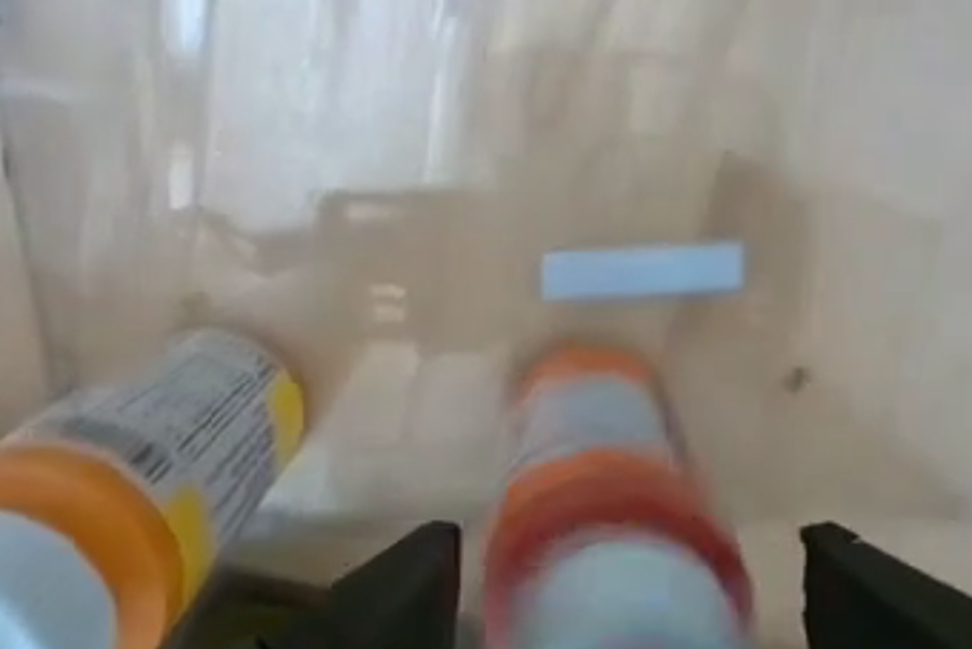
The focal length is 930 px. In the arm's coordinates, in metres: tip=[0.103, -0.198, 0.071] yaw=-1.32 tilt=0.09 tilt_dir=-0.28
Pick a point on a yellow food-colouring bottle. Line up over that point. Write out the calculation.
Yellow food-colouring bottle: pixel (27, 590)
Spot straight below the gripper: (625, 565)
Gap right in the picture: about -0.065 m
Gap up in the picture: about 0.002 m
Picture right, in the arm's axes = (cos(yaw), sin(yaw)) = (cos(-1.32), sin(-1.32)) = (0.248, -0.969)
Picture up, in the arm's axes = (-sin(yaw), cos(yaw)) = (0.969, 0.248)
Move = gap right * picture right + gap up * picture up = -0.065 * (0.248, -0.969) + 0.002 * (0.969, 0.248) = (-0.014, 0.063) m
Target = tip + move = (0.103, -0.198) + (-0.014, 0.063) = (0.089, -0.135) m
Length of the move = sqrt((-0.014)^2 + 0.063^2) = 0.065 m
Lined up before the move (within 0.02 m)? 0.065 >= 0.02, so no
